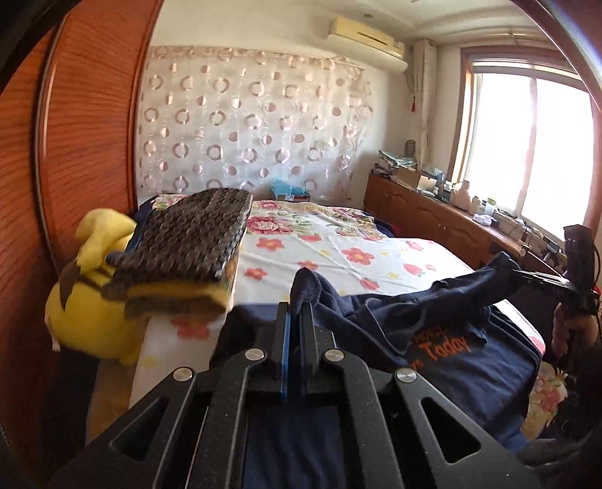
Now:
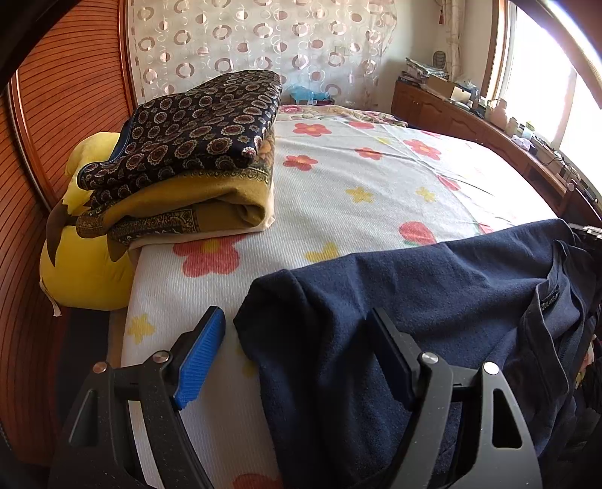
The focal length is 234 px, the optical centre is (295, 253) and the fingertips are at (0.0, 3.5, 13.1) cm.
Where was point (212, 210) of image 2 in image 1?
[196, 303]
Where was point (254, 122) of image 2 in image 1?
[224, 252]
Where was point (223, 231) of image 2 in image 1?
[201, 314]
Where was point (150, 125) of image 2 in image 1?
[157, 231]
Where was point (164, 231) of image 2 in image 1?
[166, 309]
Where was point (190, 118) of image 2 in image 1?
[184, 234]
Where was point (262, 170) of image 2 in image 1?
[226, 284]
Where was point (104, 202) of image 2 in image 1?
[126, 281]
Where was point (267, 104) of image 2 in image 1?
[234, 235]
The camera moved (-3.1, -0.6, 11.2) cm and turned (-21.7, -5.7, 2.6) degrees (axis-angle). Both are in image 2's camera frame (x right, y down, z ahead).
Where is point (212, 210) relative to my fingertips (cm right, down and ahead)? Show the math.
In image 1: (196, 303)
Lens distortion: too large to triangulate
Estimated depth: about 13.8 cm
Right of the camera: about -5.2 cm
Down from the camera: about -2.7 cm
From the fingertips = (right, down, depth) - fingertips = (-5.2, -2.7, 13.8) - (0.0, 3.5, 13.1) = (-5.2, -6.2, 0.7) cm
Would the fingertips close on that exact spot? no
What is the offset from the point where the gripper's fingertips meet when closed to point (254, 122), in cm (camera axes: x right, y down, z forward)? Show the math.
In image 1: (224, 252)
Lens distortion: too large to triangulate
Estimated depth: about 14.3 cm
Right of the camera: about -2.9 cm
Down from the camera: about -9.2 cm
From the fingertips = (right, down, depth) - fingertips = (-2.9, -9.2, 14.3) - (0.0, 3.5, 13.1) = (-2.9, -12.7, 1.2) cm
Would the fingertips close on that exact spot? no
